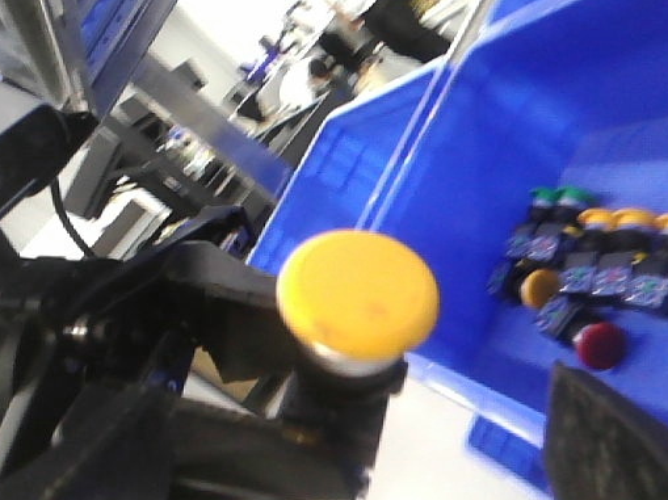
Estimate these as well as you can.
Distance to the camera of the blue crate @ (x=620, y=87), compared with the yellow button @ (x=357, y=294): farther.
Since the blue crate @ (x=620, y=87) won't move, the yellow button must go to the right in the image to meet it.
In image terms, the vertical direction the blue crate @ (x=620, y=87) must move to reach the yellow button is down.
